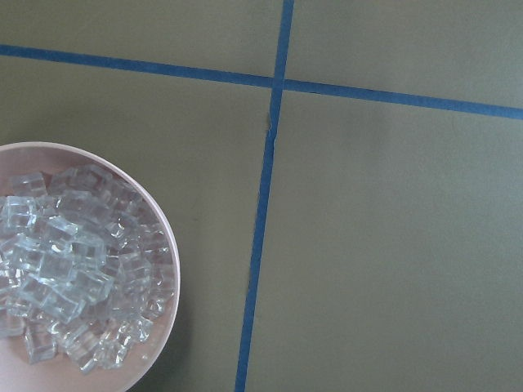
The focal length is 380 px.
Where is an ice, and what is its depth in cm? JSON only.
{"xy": [28, 184], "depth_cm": 31.7}
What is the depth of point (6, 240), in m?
0.306
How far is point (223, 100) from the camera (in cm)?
36.2
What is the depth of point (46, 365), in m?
0.320
